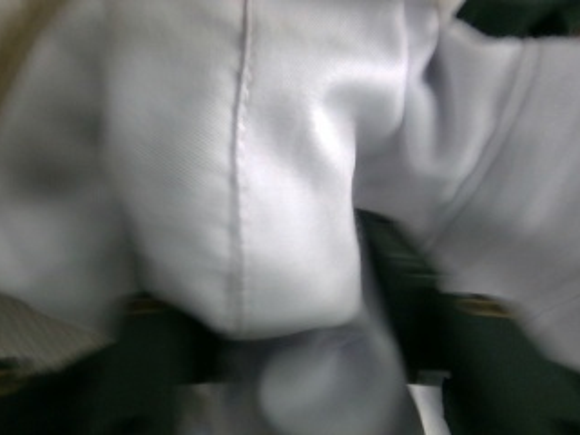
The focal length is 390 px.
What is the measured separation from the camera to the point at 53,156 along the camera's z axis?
0.276 feet

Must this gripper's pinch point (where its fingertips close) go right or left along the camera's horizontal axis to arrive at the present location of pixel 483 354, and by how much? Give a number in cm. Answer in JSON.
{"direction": "right", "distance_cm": 2.8}

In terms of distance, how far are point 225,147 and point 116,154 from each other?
19 millimetres

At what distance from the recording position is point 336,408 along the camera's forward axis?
0.232 ft

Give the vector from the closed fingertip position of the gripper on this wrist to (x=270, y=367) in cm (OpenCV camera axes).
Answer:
(-0.4, 2.1, -3.8)

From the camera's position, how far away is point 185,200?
0.220 feet

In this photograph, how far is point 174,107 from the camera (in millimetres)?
66

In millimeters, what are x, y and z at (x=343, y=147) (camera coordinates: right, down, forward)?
(10, -14, 79)

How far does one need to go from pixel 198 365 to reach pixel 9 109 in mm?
70

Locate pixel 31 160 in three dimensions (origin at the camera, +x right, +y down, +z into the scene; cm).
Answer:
(-5.8, -1.3, 8.3)

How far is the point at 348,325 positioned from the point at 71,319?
0.200 ft

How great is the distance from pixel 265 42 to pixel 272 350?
0.058 metres

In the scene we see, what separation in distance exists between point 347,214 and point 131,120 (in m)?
0.044

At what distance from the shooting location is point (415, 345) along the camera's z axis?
76 mm

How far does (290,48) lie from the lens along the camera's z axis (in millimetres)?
71

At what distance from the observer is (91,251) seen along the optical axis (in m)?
0.085

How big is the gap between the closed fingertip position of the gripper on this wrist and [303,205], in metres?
0.041

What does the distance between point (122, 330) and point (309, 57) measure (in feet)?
0.192

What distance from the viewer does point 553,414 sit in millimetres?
51

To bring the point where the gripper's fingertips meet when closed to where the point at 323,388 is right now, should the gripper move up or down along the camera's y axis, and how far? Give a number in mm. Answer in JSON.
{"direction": "down", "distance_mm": 24}

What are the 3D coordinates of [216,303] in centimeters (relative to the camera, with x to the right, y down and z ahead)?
(-1.4, 1.6, 7.1)

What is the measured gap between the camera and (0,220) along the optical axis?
7.8 centimetres
